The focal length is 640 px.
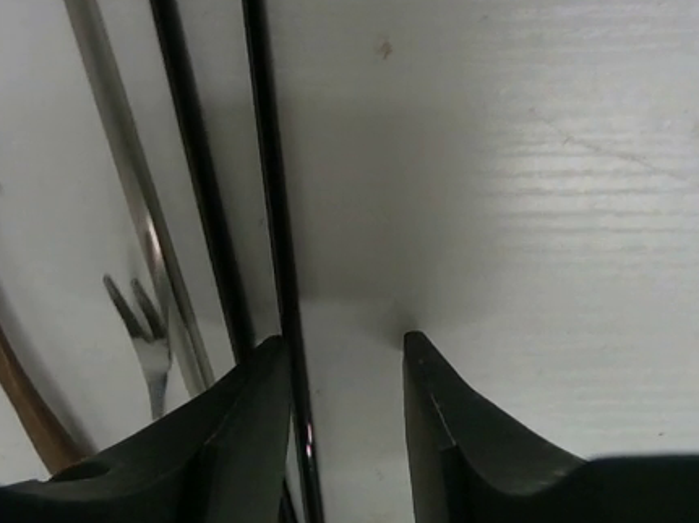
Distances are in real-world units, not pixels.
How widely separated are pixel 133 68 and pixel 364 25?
0.044m

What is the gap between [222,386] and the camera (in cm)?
10.9

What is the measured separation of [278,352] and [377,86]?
55 millimetres

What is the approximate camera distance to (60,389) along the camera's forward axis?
0.175 m

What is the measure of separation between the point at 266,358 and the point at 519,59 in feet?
0.237

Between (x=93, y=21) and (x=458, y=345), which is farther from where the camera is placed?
(x=458, y=345)

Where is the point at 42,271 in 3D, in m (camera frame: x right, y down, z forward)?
(-0.072, 0.002, 0.152)

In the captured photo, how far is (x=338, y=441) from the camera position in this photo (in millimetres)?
178

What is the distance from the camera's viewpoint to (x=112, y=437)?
0.609 ft

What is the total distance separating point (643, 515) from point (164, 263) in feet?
0.424

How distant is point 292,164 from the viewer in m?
0.129

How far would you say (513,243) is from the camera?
0.135 metres

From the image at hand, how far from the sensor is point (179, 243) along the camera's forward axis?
0.143 m

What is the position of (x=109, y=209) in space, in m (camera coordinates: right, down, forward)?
(-0.052, -0.011, 0.140)

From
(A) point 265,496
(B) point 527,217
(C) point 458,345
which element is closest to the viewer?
(A) point 265,496

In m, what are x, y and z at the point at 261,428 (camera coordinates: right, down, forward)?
(-0.014, 0.028, 0.106)

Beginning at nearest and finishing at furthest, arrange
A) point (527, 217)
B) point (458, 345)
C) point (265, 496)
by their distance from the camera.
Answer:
point (265, 496) → point (527, 217) → point (458, 345)

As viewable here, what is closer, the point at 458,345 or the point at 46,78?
the point at 46,78

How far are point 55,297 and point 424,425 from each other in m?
0.106

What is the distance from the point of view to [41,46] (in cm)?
12.0

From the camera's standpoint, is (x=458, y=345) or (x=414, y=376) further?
(x=458, y=345)

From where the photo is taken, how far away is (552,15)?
0.107 metres

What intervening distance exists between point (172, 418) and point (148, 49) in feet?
0.220
